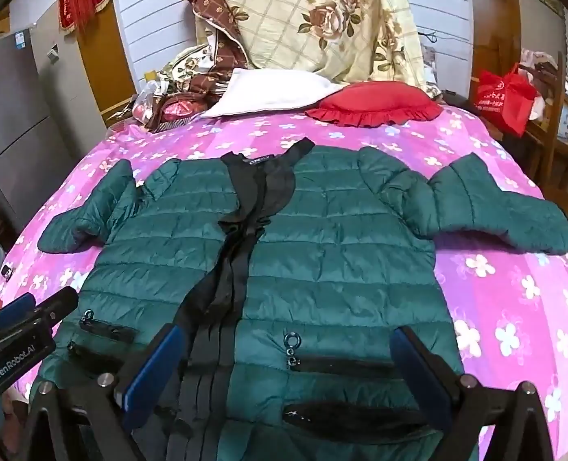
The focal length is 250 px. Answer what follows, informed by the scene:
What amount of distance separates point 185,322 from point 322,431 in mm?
147

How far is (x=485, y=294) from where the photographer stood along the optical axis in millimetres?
214

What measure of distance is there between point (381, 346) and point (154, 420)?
0.644 feet

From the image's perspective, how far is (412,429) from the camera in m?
0.12

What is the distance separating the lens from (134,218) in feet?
1.15

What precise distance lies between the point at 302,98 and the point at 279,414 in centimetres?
73.7

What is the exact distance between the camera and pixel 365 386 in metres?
0.15

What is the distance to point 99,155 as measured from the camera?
2.309 ft

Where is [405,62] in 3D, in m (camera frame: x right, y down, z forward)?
(0.434, -0.627, 0.678)

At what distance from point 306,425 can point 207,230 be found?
0.25 m

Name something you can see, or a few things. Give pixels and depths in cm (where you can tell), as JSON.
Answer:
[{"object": "red bag", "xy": [504, 95]}, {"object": "pink flowered bed sheet", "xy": [520, 303]}, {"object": "dark green quilted jacket", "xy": [337, 254], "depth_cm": 25.4}]

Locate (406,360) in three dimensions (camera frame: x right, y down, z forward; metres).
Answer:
(0.051, 0.052, 0.083)

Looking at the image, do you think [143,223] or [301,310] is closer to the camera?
[301,310]

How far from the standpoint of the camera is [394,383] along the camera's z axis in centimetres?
15.0

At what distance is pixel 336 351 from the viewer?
0.18 meters

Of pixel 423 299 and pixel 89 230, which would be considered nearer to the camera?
pixel 423 299

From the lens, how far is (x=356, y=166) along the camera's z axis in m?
0.37

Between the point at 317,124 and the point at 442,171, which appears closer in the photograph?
the point at 442,171
